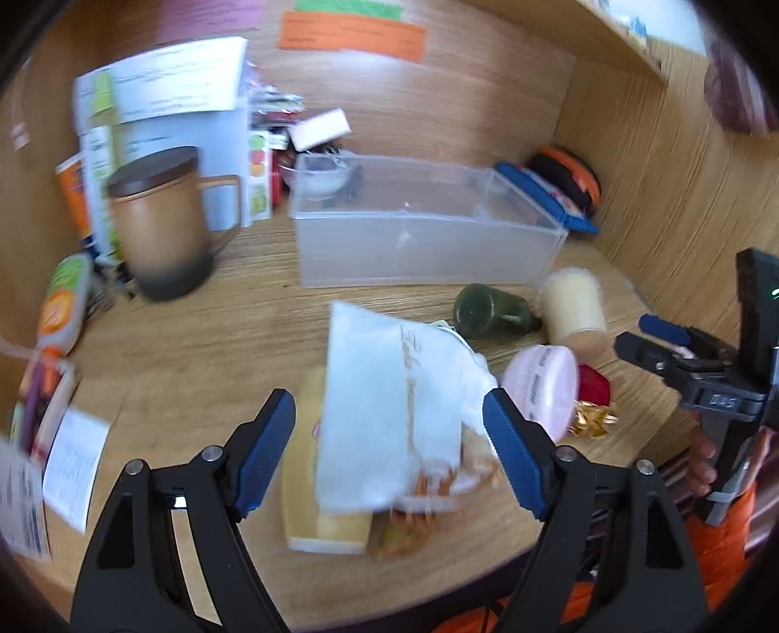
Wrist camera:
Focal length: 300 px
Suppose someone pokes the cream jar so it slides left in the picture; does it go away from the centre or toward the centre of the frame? toward the centre
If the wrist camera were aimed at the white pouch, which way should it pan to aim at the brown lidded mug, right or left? left
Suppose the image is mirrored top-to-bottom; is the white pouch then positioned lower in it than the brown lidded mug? no
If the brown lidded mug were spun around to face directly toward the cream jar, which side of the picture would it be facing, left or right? right
